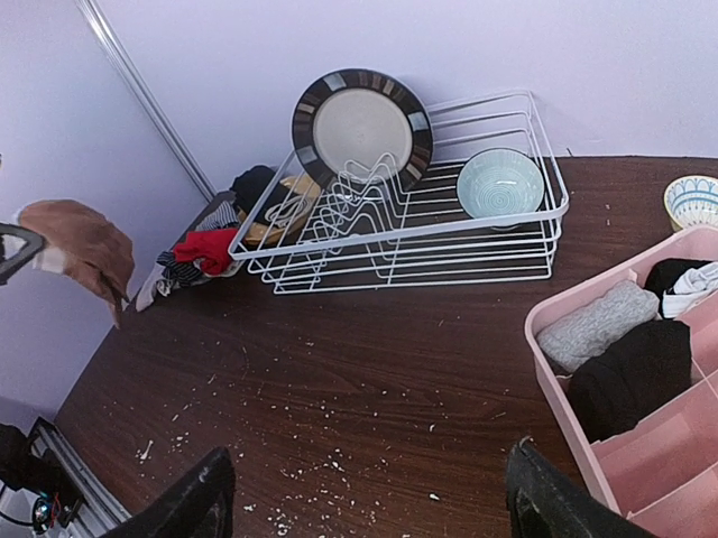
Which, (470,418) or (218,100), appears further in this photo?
(218,100)

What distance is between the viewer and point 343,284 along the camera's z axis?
52.4 centimetres

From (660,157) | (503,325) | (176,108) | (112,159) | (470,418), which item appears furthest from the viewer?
(176,108)

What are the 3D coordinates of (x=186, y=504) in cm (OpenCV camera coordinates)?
(-3.7, 5.0, 6.3)

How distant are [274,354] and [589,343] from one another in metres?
0.37

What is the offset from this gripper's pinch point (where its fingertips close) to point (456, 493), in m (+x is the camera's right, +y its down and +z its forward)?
(0.078, 0.142, 0.191)

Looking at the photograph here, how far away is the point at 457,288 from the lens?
1.462ft

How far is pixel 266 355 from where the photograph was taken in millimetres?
481

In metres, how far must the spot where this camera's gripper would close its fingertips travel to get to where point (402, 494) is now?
0.26

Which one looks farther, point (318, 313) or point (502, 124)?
point (502, 124)

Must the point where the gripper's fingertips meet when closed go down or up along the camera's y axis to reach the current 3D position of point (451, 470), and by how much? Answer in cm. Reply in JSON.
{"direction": "down", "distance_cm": 12.7}

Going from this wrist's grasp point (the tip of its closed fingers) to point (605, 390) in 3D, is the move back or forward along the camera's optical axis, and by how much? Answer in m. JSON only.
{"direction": "forward", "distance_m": 0.125}

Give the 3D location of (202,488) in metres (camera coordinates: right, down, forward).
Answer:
(-0.037, 0.050, 0.071)

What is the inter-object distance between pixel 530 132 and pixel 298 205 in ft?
1.34

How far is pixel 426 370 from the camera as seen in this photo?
384 mm

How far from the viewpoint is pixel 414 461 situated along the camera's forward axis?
31.9 centimetres

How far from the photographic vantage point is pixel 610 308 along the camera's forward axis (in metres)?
0.26

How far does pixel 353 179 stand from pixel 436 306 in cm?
27.2

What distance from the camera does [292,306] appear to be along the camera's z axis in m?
0.53

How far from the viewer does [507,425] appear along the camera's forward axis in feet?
1.02

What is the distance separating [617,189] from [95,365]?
969 mm

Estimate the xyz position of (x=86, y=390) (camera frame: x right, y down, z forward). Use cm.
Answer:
(-53.8, 24.1, 57.7)

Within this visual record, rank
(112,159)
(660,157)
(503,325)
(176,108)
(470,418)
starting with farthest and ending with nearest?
(176,108), (112,159), (660,157), (503,325), (470,418)

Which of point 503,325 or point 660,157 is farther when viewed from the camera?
point 660,157

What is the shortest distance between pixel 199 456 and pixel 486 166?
51.6 centimetres

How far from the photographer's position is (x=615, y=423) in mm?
208

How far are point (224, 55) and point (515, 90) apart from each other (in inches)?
21.30
